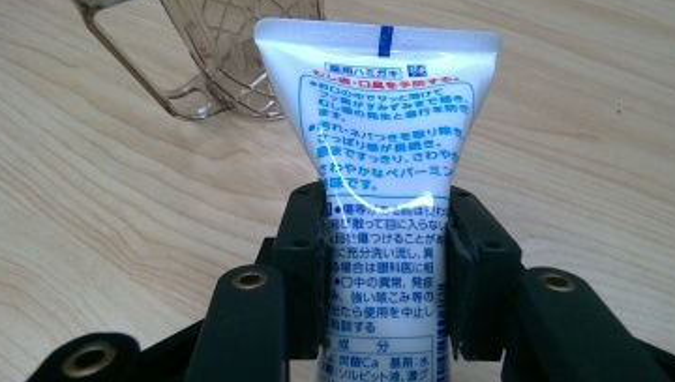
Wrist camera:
<question>Find the distance between the toothpaste tube at [381, 137] and the camera.
A) 14.1 cm
B) 8.9 cm</question>
<answer>B</answer>
<question>Depth reading at the spot at [59, 240]?
A) 20.6 cm
B) 45.2 cm</question>
<answer>A</answer>
<question>The spot at [158, 36] — depth?
A) 44.0 cm
B) 27.0 cm</question>
<answer>B</answer>
<question>What's the camera depth reading for the spot at [293, 57]?
A) 2.6 cm
B) 18.1 cm
C) 9.5 cm
D) 5.0 cm</question>
<answer>C</answer>
